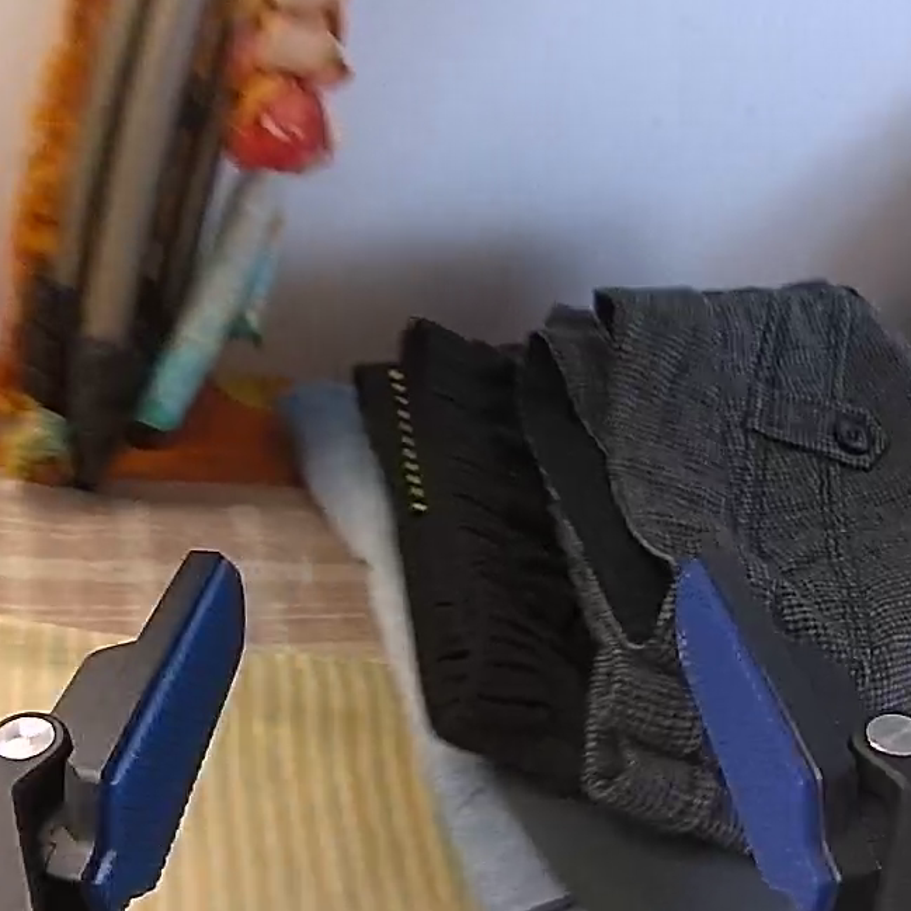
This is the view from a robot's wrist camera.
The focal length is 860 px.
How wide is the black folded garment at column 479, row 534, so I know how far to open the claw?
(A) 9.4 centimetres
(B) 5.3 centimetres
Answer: (B) 5.3 centimetres
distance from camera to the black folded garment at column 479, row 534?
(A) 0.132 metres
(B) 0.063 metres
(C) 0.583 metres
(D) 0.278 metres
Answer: (D) 0.278 metres
